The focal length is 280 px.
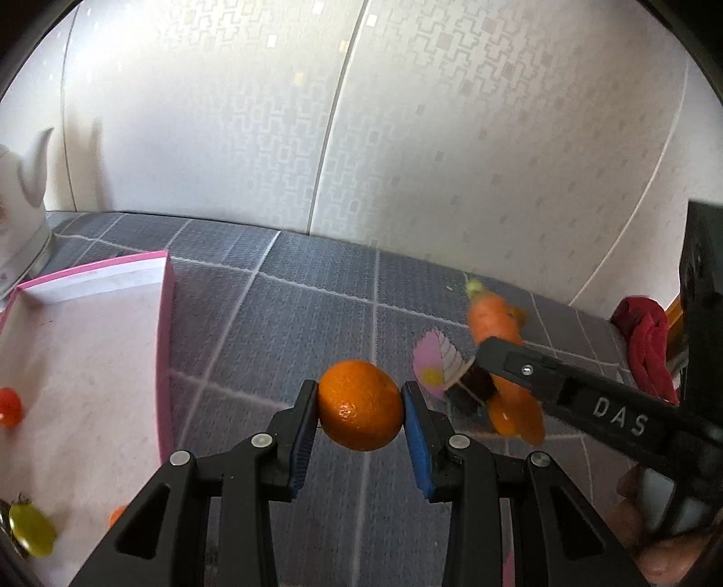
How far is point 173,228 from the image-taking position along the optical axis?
0.239 m

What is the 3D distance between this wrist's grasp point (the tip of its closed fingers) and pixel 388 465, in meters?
0.058

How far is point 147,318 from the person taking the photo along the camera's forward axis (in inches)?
6.42

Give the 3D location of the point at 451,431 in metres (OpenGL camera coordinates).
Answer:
(0.031, -0.039, -0.084)

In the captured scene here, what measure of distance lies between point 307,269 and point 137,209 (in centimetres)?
25.2

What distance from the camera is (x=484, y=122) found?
19.1 centimetres

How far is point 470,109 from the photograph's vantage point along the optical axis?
7.24 inches

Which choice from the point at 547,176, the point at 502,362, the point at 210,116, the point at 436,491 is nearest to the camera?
the point at 436,491

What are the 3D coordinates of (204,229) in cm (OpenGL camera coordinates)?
(-16.3, 9.0, -24.9)

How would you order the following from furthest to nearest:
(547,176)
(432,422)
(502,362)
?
(547,176)
(502,362)
(432,422)

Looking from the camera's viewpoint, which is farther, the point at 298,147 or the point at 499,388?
the point at 298,147

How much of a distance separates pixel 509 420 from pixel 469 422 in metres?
0.030

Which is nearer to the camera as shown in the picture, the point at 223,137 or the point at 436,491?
the point at 436,491

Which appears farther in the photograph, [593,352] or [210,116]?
[593,352]

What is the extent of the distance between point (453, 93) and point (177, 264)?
290mm

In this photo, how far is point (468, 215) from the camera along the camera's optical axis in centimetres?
26.6

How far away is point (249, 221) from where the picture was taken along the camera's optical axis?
0.912ft

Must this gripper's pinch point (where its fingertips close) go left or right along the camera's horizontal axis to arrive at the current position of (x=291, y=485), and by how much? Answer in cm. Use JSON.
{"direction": "left", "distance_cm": 1.8}

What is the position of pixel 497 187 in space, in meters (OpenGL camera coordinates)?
(0.142, 0.132, -0.238)

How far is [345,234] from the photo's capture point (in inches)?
11.48

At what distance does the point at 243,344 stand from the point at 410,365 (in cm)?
11.9

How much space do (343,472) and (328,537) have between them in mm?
40

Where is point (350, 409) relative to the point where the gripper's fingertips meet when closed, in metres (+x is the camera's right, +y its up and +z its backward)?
(-0.003, -0.001, 0.030)

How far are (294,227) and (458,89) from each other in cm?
22.1

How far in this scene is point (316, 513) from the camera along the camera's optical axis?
0.386ft

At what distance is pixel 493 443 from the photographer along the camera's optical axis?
6.58 inches

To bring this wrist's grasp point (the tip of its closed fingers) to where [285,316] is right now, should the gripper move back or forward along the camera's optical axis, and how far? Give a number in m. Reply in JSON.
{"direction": "forward", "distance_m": 0.072}
